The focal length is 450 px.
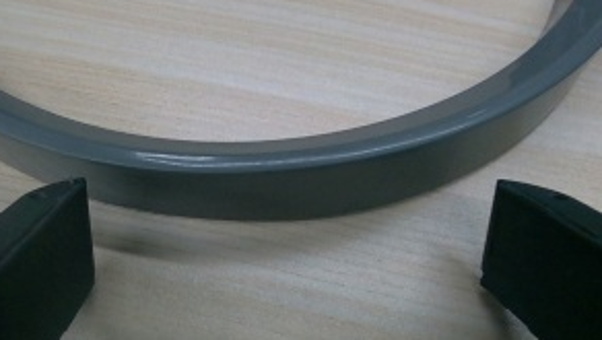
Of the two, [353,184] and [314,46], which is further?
[314,46]

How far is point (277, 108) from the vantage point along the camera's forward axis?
0.409ft

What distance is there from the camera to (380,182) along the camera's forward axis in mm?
104

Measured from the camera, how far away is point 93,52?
0.128 metres

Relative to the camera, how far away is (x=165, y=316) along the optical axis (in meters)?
0.095

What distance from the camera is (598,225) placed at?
0.071 m

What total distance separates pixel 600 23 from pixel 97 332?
13.9 cm

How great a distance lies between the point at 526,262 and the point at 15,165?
11.3cm

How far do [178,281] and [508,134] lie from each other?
8.6cm

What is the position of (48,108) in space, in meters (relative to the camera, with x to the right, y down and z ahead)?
(-0.071, -0.017, 0.118)

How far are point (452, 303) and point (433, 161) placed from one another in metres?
0.032

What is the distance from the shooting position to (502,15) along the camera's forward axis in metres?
0.150

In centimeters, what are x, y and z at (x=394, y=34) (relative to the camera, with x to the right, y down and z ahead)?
(2.8, -4.2, 14.2)

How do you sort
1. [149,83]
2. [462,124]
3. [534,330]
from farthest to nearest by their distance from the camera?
1. [149,83]
2. [462,124]
3. [534,330]

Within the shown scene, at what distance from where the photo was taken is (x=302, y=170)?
9.3 cm

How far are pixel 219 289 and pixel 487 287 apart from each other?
2.32 inches

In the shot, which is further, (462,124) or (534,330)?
(462,124)

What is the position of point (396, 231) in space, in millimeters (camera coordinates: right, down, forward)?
(22, 15, 111)

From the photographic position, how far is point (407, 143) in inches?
3.83

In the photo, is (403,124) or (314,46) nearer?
(403,124)

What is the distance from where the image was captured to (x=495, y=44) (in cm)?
14.3

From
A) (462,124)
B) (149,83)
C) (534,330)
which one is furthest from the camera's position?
(149,83)

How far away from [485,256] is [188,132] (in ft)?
0.250
